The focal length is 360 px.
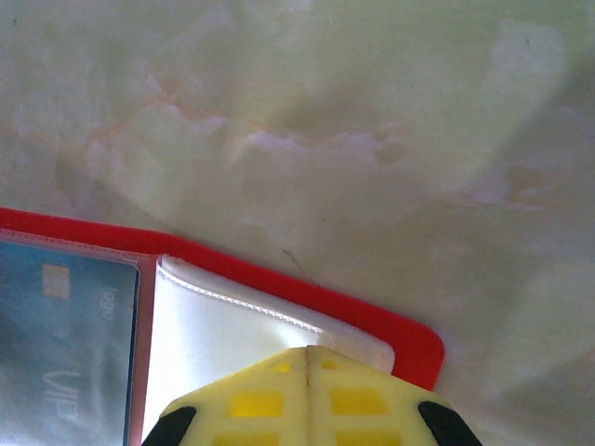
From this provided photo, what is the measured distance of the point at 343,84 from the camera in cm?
8.7

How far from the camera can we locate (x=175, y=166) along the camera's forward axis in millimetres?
111

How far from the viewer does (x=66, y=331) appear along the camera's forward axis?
0.395ft

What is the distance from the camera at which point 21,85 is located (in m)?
0.131

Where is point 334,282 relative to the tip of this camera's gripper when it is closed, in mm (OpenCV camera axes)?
(7, -21, 5)

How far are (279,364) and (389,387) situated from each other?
0.025 m

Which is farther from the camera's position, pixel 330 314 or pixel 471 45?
pixel 330 314

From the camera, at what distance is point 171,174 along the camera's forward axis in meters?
0.112

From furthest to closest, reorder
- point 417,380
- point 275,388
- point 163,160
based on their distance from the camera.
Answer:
point 163,160 > point 417,380 > point 275,388

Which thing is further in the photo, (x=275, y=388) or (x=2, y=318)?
(x=2, y=318)

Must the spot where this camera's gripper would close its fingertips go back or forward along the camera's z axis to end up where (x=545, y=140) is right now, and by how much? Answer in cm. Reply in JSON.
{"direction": "back", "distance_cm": 1.9}

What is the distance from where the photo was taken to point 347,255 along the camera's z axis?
95 mm

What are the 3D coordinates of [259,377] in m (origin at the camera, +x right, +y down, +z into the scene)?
(-0.008, 0.032, 0.074)

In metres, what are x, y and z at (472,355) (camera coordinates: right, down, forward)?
(0.042, 0.032, 0.087)

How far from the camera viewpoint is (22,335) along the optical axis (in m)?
0.123

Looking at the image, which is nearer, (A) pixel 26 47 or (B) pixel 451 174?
(B) pixel 451 174

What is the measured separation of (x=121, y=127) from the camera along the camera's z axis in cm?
11.7

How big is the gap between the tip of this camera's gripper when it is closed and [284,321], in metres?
0.013

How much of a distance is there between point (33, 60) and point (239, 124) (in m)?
0.087

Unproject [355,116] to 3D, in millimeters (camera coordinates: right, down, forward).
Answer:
(13, -26, 88)

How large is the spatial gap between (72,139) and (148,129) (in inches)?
1.38

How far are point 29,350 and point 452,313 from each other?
0.138 metres

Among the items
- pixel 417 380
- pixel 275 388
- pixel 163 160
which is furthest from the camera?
pixel 163 160

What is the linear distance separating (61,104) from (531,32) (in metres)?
0.140

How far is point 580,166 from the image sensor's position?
72mm

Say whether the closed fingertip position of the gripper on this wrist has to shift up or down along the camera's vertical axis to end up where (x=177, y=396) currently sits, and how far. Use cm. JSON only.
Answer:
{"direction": "down", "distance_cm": 1.9}

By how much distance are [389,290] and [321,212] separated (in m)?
0.026
